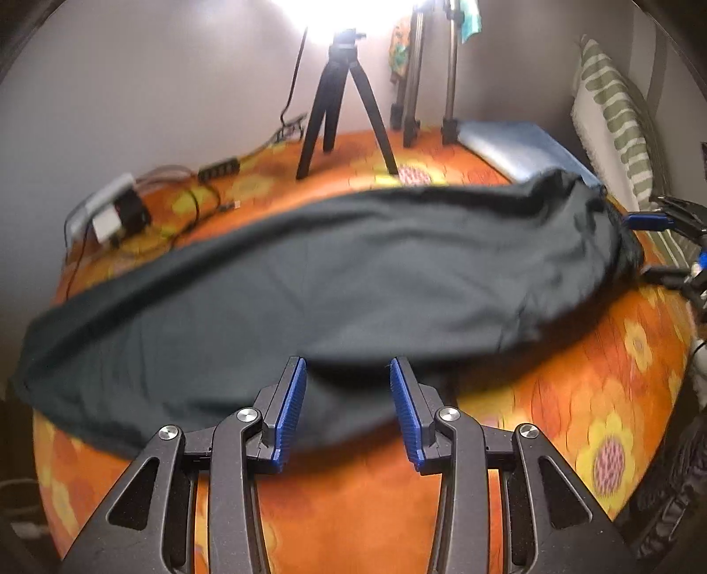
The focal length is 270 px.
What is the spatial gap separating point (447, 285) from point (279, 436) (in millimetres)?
186

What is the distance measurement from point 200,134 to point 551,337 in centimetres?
52.1

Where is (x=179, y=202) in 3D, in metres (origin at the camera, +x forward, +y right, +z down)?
(0.324, -0.246, -0.131)

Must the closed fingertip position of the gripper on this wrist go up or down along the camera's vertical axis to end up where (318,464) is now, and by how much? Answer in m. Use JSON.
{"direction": "down", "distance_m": 0.071}

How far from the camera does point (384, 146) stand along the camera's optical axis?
30.0cm

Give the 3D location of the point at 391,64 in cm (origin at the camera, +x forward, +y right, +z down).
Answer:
(30.6, 6.8, -35.2)

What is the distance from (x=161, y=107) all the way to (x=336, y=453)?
0.47 meters

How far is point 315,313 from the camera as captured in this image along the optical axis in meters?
0.21

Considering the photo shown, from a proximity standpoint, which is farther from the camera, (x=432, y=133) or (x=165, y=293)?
(x=432, y=133)

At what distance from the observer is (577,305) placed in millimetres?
165

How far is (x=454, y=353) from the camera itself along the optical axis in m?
0.15

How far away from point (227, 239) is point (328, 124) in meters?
0.22

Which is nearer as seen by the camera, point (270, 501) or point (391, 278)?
point (270, 501)

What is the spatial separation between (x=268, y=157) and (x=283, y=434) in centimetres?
41.0

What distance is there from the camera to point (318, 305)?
212 millimetres

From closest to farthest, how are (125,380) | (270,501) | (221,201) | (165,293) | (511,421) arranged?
(270,501) → (511,421) → (125,380) → (165,293) → (221,201)

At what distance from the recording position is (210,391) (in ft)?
0.56

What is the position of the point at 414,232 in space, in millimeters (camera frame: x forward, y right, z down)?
(253, 65, -57)

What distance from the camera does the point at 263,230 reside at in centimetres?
24.7

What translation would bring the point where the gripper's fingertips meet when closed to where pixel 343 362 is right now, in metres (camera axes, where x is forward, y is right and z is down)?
(0.018, -0.003, 0.005)

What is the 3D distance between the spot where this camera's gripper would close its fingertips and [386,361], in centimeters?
3.0

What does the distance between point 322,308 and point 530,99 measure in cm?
72.4

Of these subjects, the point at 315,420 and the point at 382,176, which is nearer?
the point at 315,420

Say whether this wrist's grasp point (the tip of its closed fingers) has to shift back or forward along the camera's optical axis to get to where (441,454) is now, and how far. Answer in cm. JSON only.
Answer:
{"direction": "back", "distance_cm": 7.3}

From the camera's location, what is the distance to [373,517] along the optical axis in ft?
0.39

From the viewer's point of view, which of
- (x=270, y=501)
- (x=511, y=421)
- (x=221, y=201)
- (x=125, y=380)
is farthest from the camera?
(x=221, y=201)

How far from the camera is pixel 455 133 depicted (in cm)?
38.6
